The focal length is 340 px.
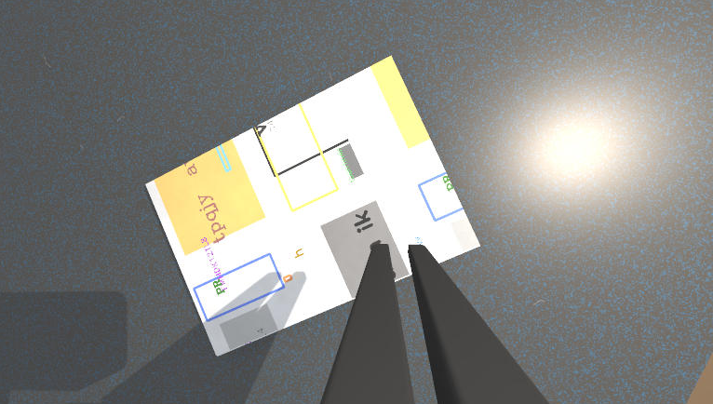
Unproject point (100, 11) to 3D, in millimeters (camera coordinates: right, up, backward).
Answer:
(-224, 166, -301)

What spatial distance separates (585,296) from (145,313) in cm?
35.0

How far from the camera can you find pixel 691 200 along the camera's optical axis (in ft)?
0.728

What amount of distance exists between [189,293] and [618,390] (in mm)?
333

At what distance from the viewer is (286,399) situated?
10.58 inches

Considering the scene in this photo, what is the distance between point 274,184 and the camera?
26.2cm

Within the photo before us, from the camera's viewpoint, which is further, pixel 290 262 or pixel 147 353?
pixel 147 353

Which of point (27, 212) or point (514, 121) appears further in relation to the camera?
point (27, 212)

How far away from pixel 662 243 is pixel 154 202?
14.96 inches

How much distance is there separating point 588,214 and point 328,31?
0.236 meters

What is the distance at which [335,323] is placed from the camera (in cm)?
26.2

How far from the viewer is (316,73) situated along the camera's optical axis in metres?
0.267

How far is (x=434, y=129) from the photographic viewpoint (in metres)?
0.251

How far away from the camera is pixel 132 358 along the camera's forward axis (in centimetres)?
29.3

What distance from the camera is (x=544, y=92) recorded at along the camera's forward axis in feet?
0.782

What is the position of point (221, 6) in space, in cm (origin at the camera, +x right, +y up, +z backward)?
(-11.2, 16.1, -28.1)

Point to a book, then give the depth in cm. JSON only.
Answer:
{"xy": [308, 208], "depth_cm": 25.7}

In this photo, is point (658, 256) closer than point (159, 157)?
Yes
